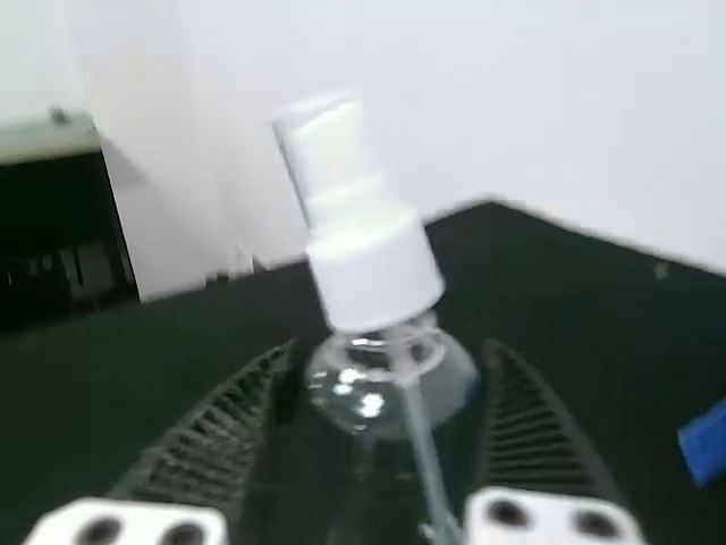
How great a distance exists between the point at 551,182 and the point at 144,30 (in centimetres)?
128.5

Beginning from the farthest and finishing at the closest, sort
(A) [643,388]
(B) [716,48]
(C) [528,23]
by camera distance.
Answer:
(C) [528,23] → (B) [716,48] → (A) [643,388]

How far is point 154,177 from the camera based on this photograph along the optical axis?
1562mm

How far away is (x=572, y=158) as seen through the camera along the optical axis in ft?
1.586

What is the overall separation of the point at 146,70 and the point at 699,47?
1411 mm

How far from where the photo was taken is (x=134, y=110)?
1483mm

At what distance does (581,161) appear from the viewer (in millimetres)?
476

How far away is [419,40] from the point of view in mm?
604

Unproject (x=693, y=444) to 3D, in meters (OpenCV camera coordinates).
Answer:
(0.123, 0.064, 0.187)

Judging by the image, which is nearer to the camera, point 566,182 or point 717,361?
point 717,361

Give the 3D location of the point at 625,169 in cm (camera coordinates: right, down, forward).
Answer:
(23.1, -8.4, 44.2)

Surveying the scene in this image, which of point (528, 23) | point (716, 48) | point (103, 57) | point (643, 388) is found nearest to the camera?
point (643, 388)

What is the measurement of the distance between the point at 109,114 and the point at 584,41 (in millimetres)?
1395

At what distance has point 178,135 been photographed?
1523 millimetres

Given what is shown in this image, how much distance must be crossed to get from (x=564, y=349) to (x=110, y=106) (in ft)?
5.026

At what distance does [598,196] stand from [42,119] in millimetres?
1590

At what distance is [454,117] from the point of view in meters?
0.596

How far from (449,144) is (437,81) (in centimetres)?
7.4

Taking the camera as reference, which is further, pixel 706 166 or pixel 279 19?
pixel 279 19

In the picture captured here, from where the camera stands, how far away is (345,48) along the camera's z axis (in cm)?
73.9

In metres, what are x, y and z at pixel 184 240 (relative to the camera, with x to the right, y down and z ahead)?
(-0.549, -0.090, 1.653)

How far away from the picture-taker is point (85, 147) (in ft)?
4.685
